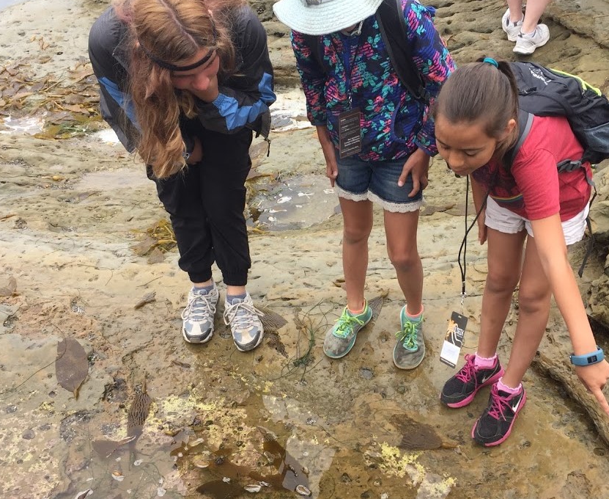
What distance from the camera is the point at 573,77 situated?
1741 mm

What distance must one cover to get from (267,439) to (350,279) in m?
0.80

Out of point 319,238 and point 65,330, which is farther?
point 319,238

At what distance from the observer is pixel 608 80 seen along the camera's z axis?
458cm

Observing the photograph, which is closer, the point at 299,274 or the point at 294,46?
the point at 294,46

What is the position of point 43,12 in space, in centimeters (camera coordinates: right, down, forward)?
(-434, -393, 902)

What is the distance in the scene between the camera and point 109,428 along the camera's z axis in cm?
228

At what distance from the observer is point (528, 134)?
1.61m

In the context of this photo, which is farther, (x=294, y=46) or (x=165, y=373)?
(x=165, y=373)

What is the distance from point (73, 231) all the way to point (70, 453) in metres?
2.29

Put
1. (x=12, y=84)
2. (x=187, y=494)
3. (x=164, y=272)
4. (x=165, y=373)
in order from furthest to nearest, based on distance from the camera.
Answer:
(x=12, y=84) > (x=164, y=272) > (x=165, y=373) > (x=187, y=494)

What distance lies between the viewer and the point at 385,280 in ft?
10.2

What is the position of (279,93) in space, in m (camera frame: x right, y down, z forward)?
(-0.31, -1.95, 6.84)

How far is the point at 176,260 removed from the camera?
3.41 metres

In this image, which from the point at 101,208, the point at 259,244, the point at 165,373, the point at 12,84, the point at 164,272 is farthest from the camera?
the point at 12,84

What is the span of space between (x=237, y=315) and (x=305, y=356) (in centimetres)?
39

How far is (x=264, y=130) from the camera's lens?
2.32m

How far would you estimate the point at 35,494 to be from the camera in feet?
6.63

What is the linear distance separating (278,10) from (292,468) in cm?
175

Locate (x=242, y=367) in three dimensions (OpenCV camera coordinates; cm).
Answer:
(-30, 56, 260)

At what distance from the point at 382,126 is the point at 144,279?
5.74ft

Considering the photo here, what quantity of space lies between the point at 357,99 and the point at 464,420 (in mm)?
1391

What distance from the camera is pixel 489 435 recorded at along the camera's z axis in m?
2.17
